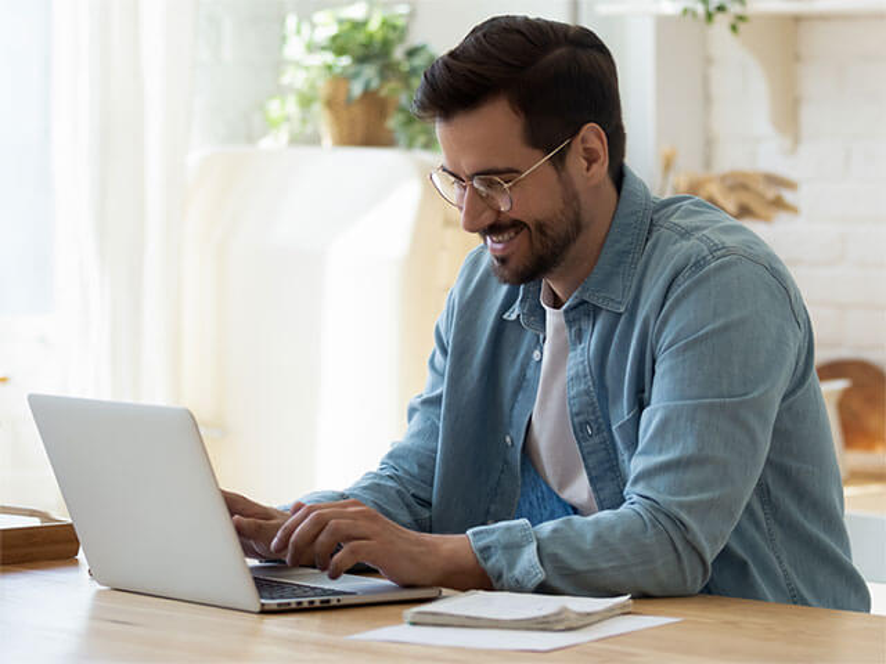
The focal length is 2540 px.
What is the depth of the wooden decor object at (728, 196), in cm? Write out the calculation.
Edges: (672, 189), (793, 202)
Actual size ≈ 25.1 cm
Apparent size = √((793 − 672)² + (202 − 189)²) = 122 px
Distance = focal length × actual size ÷ apparent size = 2540 × 25.1 ÷ 122 = 522.6 cm
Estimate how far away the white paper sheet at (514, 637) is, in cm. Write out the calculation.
Edges: (349, 637), (675, 623)
Actual size ≈ 32.8 cm
Apparent size = √((675 − 349)² + (637 − 623)²) = 326 px
Distance = focal length × actual size ÷ apparent size = 2540 × 32.8 ÷ 326 = 255.6 cm
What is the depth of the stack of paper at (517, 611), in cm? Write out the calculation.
Edges: (419, 606), (626, 613)
Actual size ≈ 21.3 cm
Apparent size = √((626 − 419)² + (613 − 606)²) = 207 px
Distance = focal length × actual size ÷ apparent size = 2540 × 21.3 ÷ 207 = 261.4 cm
